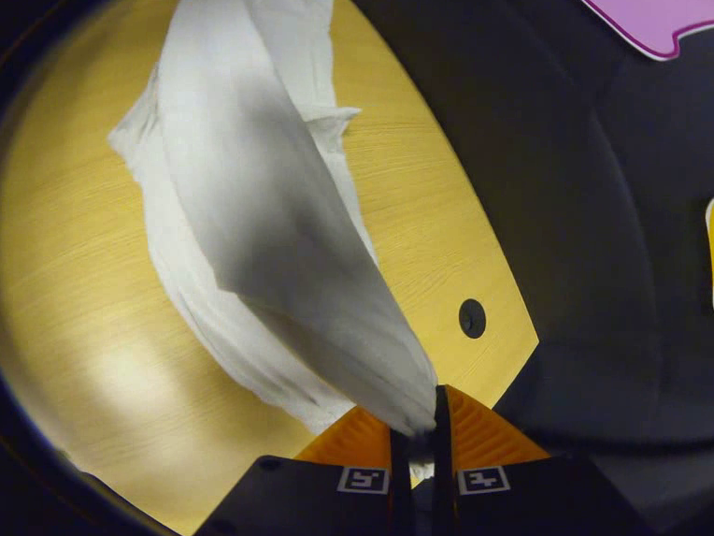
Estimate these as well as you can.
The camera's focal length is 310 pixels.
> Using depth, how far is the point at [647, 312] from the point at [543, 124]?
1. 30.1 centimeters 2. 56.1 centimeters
1
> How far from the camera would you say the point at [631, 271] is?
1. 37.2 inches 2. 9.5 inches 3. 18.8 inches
2
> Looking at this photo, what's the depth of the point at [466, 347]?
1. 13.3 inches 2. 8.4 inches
1
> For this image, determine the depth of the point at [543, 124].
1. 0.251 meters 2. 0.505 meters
1
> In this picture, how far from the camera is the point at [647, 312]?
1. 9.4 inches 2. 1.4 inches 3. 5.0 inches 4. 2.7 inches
1
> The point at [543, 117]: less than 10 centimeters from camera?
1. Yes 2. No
2
